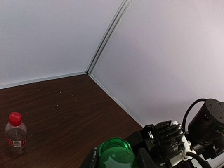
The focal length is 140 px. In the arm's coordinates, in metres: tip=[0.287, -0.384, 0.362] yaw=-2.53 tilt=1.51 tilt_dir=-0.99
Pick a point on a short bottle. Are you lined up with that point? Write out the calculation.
Short bottle: pixel (15, 132)
Where the gripper would land, going straight down: (118, 155)
Error right in the picture: about -0.152 m
Error up in the picture: about 0.110 m
Picture right, in the arm's axes = (cos(yaw), sin(yaw)) = (cos(-2.53), sin(-2.53)) = (-0.819, -0.574)
Picture up, in the arm's axes = (-sin(yaw), cos(yaw)) = (0.574, -0.819)
Move = error right * picture right + error up * picture up = -0.152 * (-0.819, -0.574) + 0.110 * (0.574, -0.819) = (0.188, -0.003) m
Target = tip + move = (0.287, -0.384) + (0.188, -0.003) = (0.475, -0.387) m
Length of the move = sqrt(0.188^2 + (-0.003)^2) = 0.188 m
Lined up (within 0.02 m)? 0.188 >= 0.02, so no
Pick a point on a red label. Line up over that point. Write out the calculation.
Red label: pixel (16, 142)
Where the gripper would land, going straight down: (118, 155)
Error right in the picture: about -0.145 m
Error up in the picture: about 0.099 m
Picture right, in the arm's axes = (cos(yaw), sin(yaw)) = (cos(-2.53), sin(-2.53)) = (-0.819, -0.574)
Picture up, in the arm's axes = (-sin(yaw), cos(yaw)) = (0.574, -0.819)
Move = error right * picture right + error up * picture up = -0.145 * (-0.819, -0.574) + 0.099 * (0.574, -0.819) = (0.176, 0.002) m
Target = tip + move = (0.287, -0.384) + (0.176, 0.002) = (0.463, -0.382) m
Length of the move = sqrt(0.176^2 + 0.002^2) = 0.176 m
Lined up already (within 0.02 m)? 0.176 >= 0.02, so no
